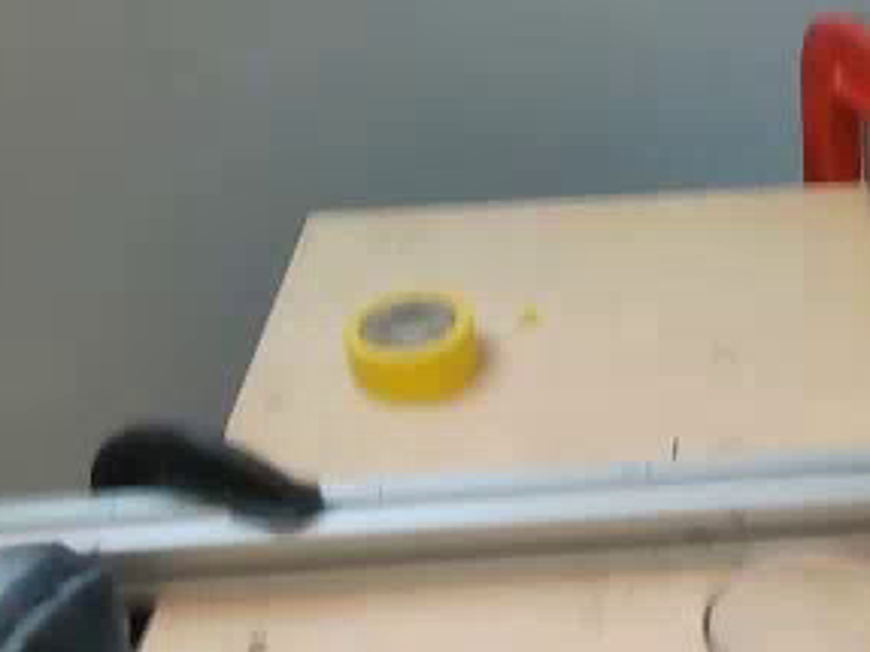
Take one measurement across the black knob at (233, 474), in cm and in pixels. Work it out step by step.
True size ≈ 8.7 cm
Edge pixels: (97, 451), (318, 489)
Size in the image = sqrt((318 - 97)^2 + (489 - 451)^2) = 224 px
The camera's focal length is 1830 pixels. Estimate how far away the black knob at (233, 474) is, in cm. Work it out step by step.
Distance from the camera = focal length * true size / size in the image = 1830 * 8.7 / 224 = 71.1 cm
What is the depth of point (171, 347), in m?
1.14
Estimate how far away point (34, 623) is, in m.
0.10
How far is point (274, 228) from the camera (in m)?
1.09
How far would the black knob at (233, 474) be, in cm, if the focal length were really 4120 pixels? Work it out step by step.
Distance from the camera = focal length * true size / size in the image = 4120 * 8.7 / 224 = 160.0 cm
